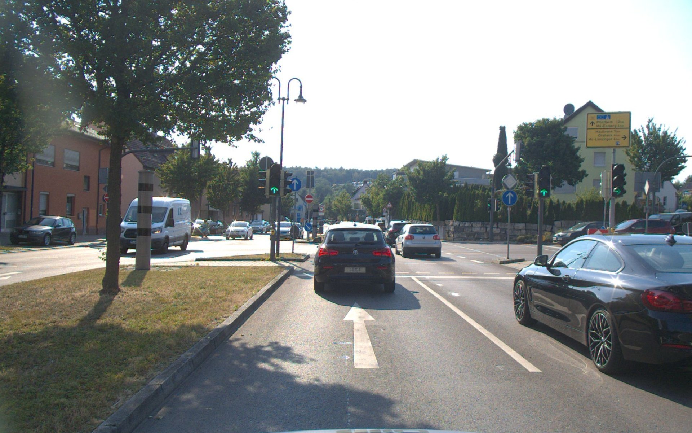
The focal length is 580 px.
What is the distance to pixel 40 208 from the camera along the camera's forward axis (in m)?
37.2

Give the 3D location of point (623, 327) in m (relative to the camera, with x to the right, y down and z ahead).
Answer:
(2.69, 1.08, 5.76)

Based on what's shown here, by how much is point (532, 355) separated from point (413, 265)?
47.2 feet

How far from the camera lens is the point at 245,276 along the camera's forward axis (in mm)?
14518

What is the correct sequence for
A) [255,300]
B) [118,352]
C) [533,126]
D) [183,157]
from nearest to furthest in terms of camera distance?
[118,352], [255,300], [533,126], [183,157]

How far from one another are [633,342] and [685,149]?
173ft

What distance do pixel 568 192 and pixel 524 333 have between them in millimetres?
58563

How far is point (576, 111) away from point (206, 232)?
133 ft

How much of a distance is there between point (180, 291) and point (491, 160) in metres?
68.1

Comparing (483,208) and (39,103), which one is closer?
(39,103)

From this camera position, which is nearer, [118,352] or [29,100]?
[118,352]

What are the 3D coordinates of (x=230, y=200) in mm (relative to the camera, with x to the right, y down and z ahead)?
(-14904, -1503, 71868)

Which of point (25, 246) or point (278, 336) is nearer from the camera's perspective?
point (278, 336)

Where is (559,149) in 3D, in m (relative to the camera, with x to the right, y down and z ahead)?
(16.36, -4.78, 45.82)

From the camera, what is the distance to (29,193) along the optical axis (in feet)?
118

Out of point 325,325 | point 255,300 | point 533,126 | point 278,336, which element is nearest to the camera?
point 278,336

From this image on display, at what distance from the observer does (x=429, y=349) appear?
7.03 meters

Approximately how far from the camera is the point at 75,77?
10.1m

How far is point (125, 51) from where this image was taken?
26.1ft

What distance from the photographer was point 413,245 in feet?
83.0

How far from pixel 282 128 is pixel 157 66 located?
14905 millimetres

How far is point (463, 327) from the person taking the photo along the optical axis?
8498mm

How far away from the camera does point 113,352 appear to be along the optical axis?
603 centimetres
